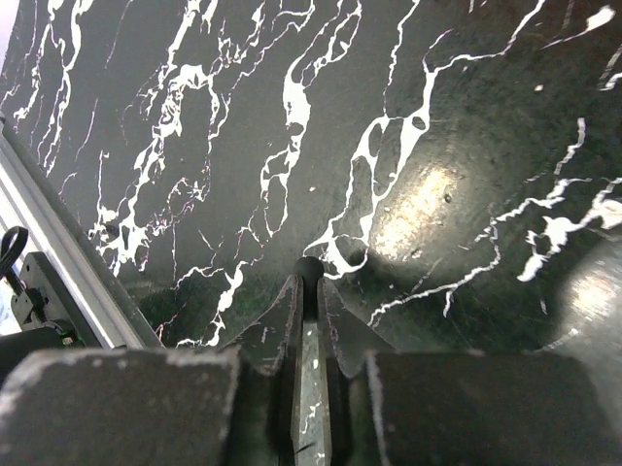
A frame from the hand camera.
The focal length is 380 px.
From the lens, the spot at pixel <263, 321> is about 100 mm away.
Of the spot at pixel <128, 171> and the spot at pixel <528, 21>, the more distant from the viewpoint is the spot at pixel <128, 171>.
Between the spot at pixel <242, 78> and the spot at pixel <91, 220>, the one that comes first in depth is the spot at pixel <242, 78>.
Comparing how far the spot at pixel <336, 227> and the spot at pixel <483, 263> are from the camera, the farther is the spot at pixel <336, 227>.
